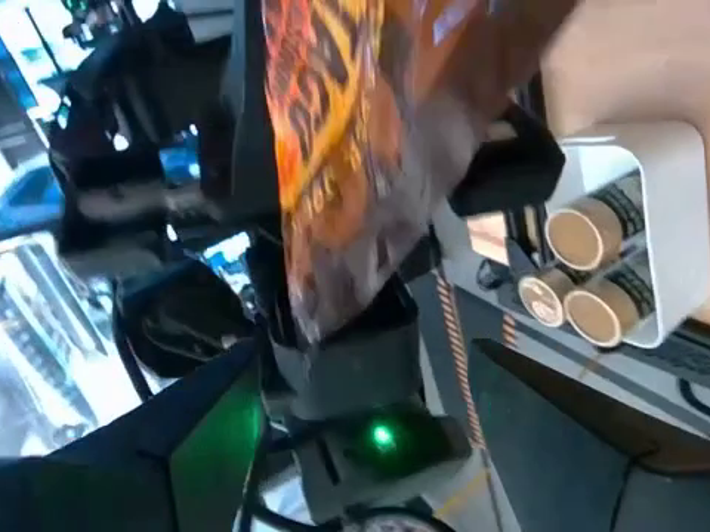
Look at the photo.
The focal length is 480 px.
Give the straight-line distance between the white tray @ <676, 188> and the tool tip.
381 mm.
